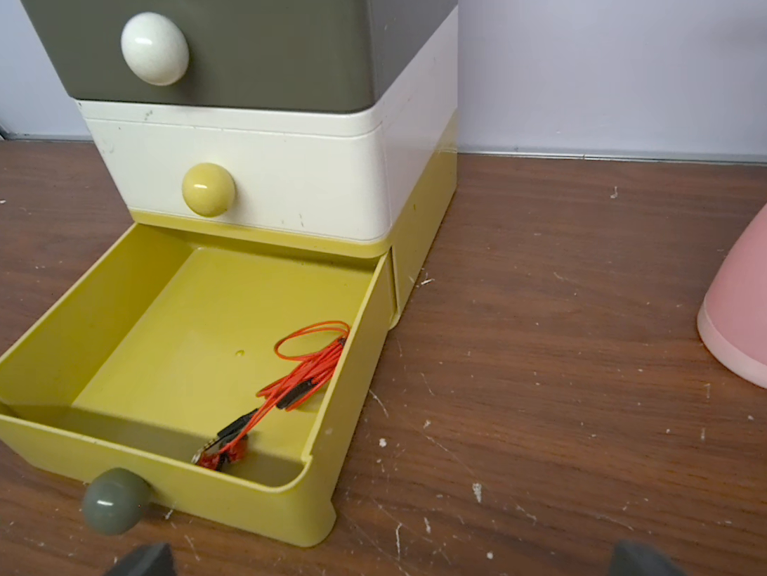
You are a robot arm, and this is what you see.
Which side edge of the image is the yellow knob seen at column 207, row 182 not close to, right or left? right
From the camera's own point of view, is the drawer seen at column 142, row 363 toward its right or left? left
